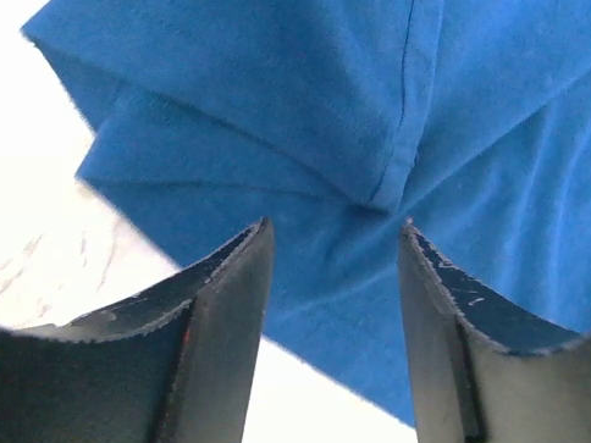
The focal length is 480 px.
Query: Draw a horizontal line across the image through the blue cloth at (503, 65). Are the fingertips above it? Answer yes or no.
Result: no
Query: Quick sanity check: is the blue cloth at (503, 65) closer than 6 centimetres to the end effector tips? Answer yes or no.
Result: no
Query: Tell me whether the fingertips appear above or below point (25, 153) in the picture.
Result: below
